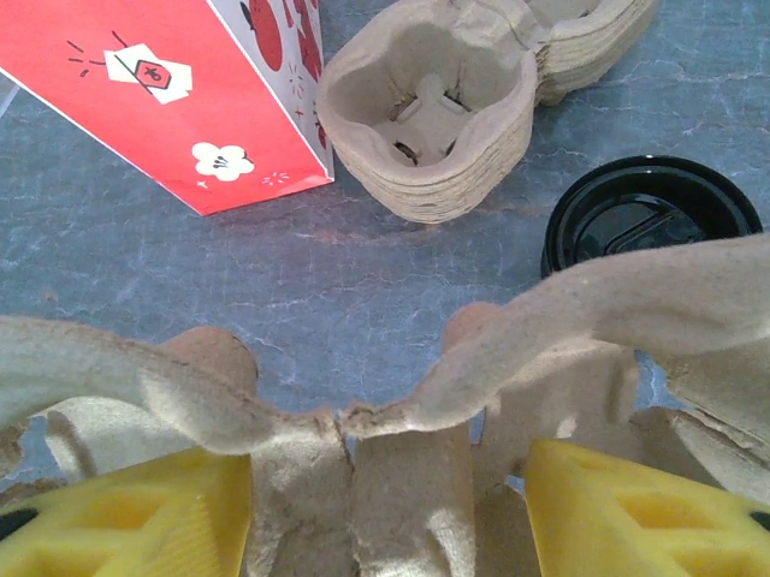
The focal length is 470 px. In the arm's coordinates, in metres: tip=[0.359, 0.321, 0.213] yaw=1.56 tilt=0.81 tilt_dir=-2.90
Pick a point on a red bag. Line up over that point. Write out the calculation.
Red bag: pixel (157, 84)
Going straight down, the gripper lands at: (391, 461)
Error right in the picture ≈ -0.133 m
Error up in the picture ≈ 0.169 m
Picture right, in the arm's axes = (cos(yaw), sin(yaw)) = (cos(1.56), sin(1.56)) = (0.011, 1.000)
Picture up, in the arm's axes = (-sin(yaw), cos(yaw)) = (-1.000, 0.011)
Move = error right × picture right + error up × picture up = -0.133 × (0.011, 1.000) + 0.169 × (-1.000, 0.011) = (-0.170, -0.131) m
Goal = tip + move = (0.359, 0.321) + (-0.170, -0.131) = (0.189, 0.190) m
Length of the move = √((-0.170)² + (-0.131)²) = 0.215 m
Lined up to begin with (within 0.02 m)? 0.215 ≥ 0.02, so no
